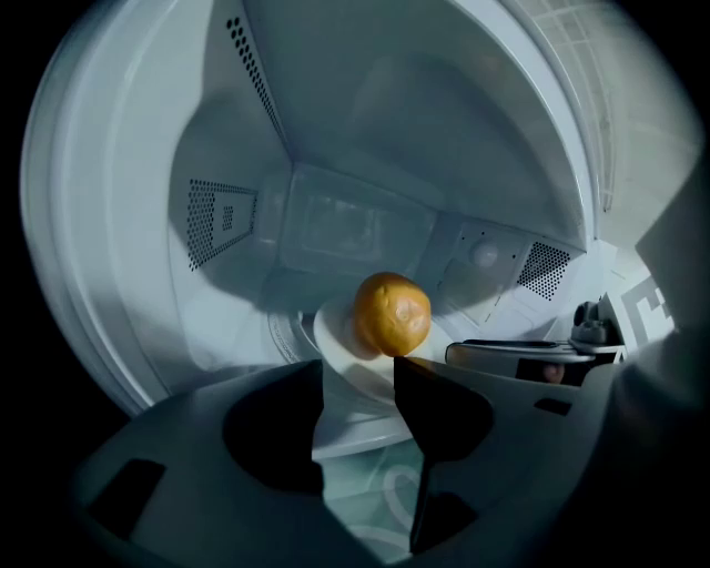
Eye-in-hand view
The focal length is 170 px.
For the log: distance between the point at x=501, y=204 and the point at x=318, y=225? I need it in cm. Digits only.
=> 25.7
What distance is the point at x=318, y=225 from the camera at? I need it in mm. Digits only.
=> 257
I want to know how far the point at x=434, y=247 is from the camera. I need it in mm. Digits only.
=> 302
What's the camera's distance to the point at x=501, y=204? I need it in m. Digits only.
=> 0.154
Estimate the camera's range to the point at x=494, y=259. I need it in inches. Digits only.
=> 7.5
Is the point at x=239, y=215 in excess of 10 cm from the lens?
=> Yes.
